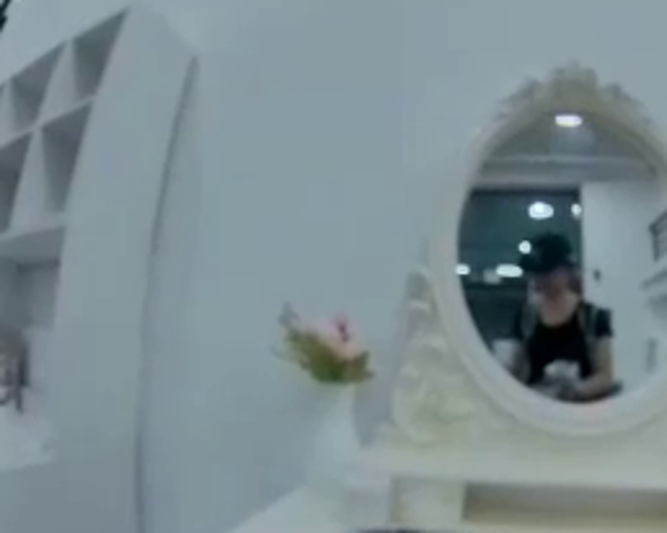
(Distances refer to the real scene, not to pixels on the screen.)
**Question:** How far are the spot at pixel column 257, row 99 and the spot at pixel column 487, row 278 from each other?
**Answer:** about 73.4 centimeters

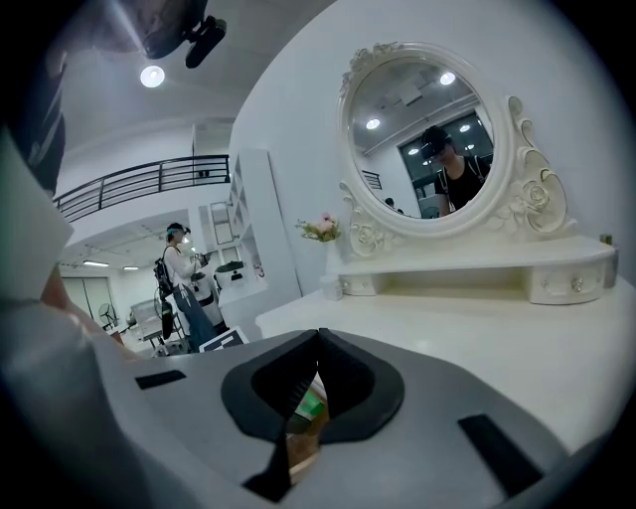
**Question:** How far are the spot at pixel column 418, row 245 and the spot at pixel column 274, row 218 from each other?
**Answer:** about 98.8 centimeters

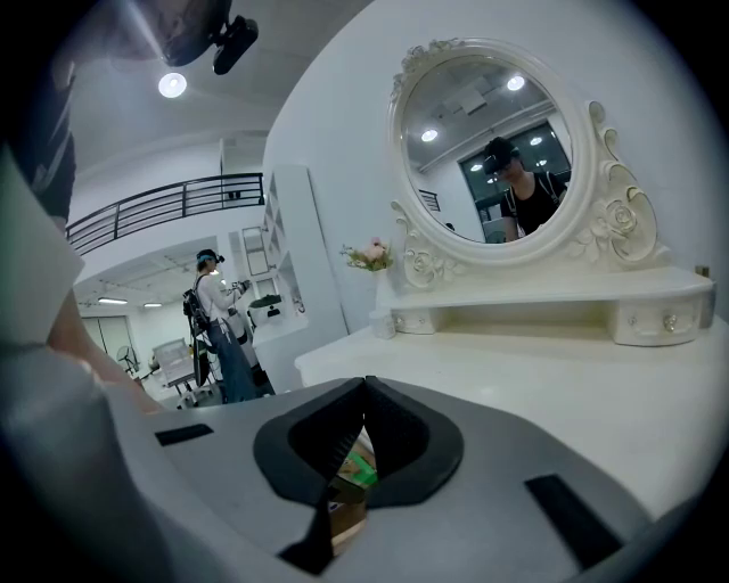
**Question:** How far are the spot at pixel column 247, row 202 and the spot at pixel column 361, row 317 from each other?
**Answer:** about 331.4 centimeters

